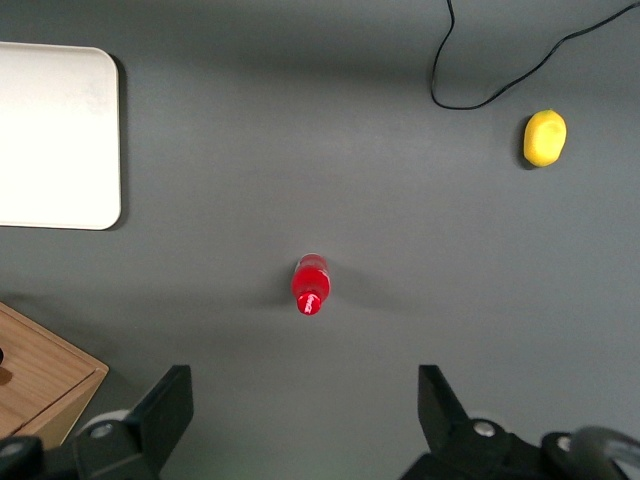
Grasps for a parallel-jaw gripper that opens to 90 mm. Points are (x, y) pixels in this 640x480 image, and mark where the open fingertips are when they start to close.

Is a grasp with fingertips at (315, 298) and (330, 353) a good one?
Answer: No

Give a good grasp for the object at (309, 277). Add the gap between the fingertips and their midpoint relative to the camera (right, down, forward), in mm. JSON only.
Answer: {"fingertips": [[282, 292], [335, 293]], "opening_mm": 64, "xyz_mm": [-19, 64, 465]}

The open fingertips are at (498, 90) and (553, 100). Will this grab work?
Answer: No

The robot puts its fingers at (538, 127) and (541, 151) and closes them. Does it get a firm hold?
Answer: No

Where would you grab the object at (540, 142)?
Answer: [[539, 109], [540, 168]]

